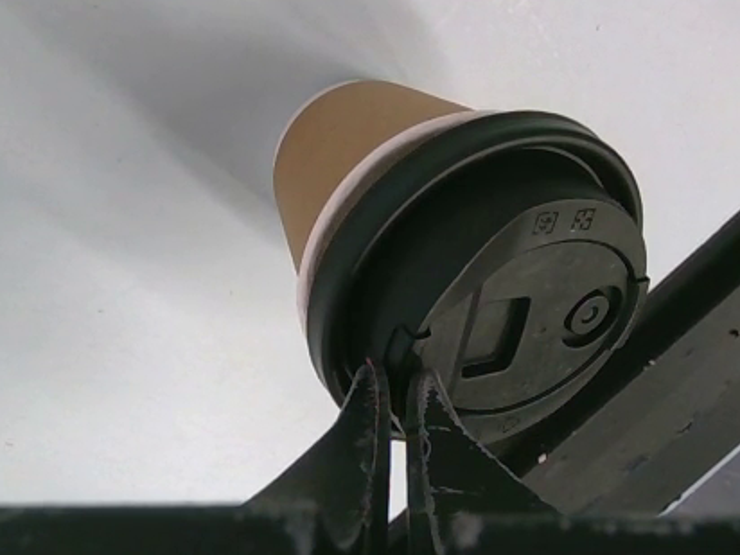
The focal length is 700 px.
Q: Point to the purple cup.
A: I don't see a purple cup.
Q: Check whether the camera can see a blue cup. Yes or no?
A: no
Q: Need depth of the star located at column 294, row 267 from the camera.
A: I don't see a star.
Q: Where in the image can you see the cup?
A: column 457, row 246
